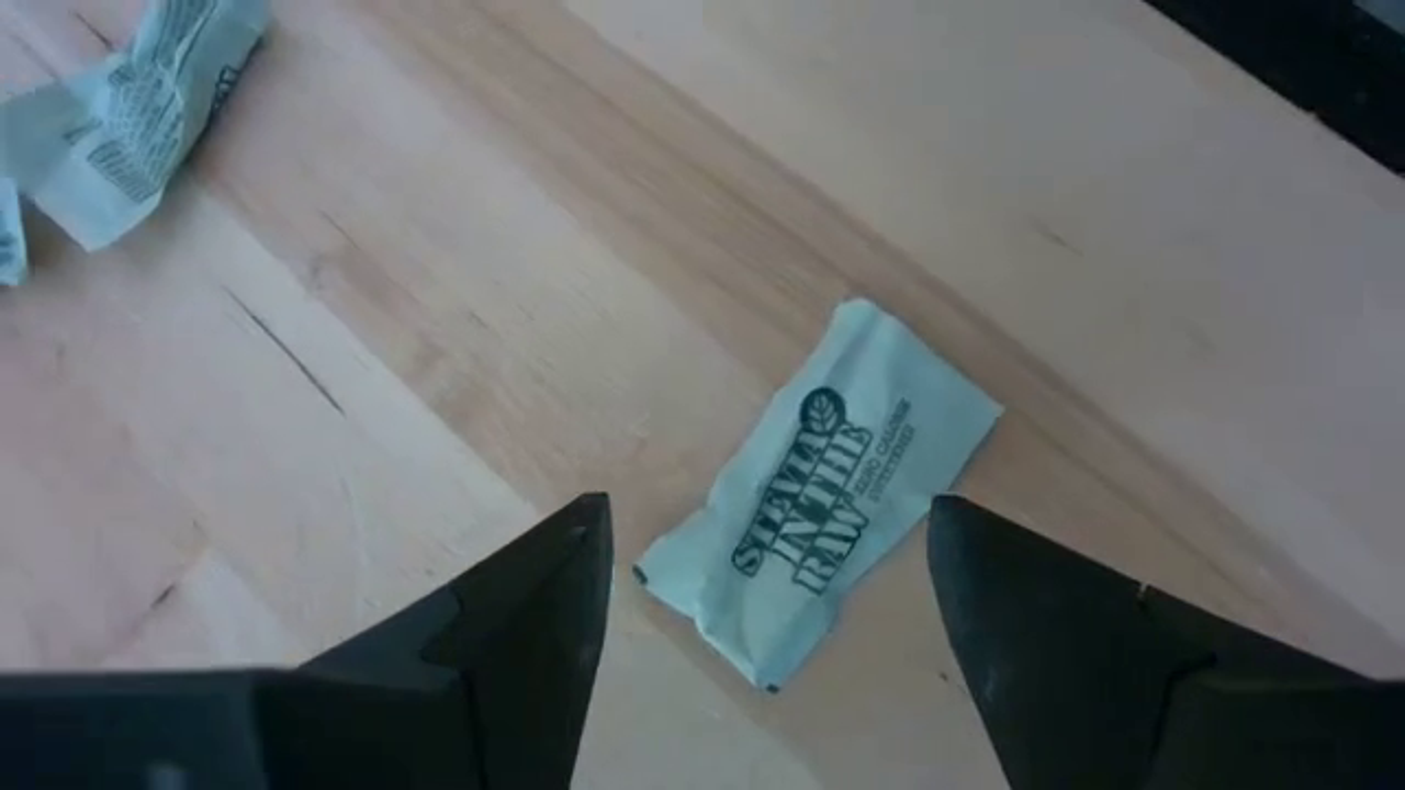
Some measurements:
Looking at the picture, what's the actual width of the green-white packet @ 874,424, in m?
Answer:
It's about 0.03 m across.
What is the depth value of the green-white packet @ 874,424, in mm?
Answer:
119 mm or so.
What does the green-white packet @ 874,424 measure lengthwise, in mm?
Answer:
It comes to about 61 mm.
